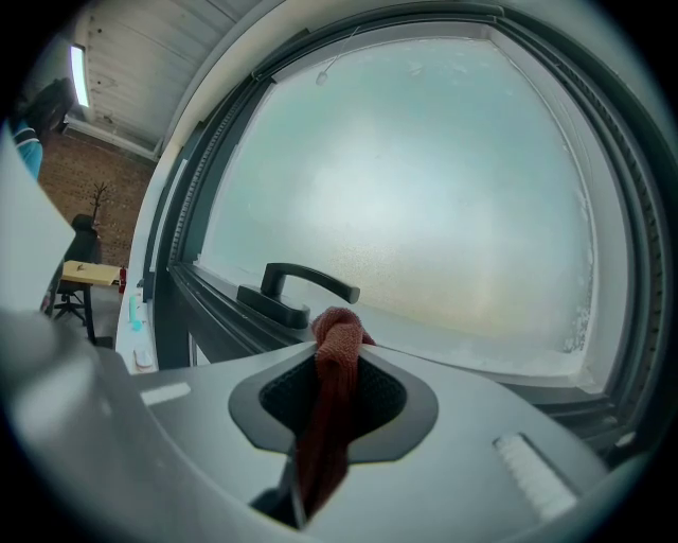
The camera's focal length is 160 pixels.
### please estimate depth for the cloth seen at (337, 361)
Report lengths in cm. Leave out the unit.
7.8

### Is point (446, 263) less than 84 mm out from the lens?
no

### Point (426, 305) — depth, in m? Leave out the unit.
0.137

